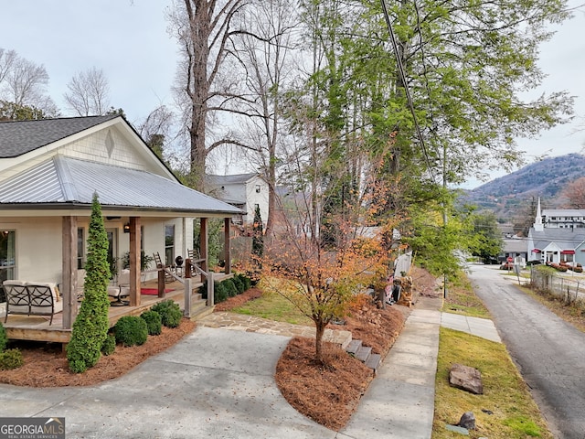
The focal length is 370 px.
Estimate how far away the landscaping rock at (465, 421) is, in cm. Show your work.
Opposite edges: (468, 411), (468, 429)
Real span ≈ 30.4 cm
Apparent span = 429 - 411 = 18 px
Distance = focal length * real span / apparent span = 370 * 30.4 / 18 = 624.9 cm
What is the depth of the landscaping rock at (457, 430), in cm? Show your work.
Opposite edges: (444, 426), (469, 433)
Real span ≈ 40.5 cm
Apparent span = sqrt((469 - 444)^2 + (433 - 426)^2) = 26 px
Distance = focal length * real span / apparent span = 370 * 40.5 / 26 = 576.3 cm
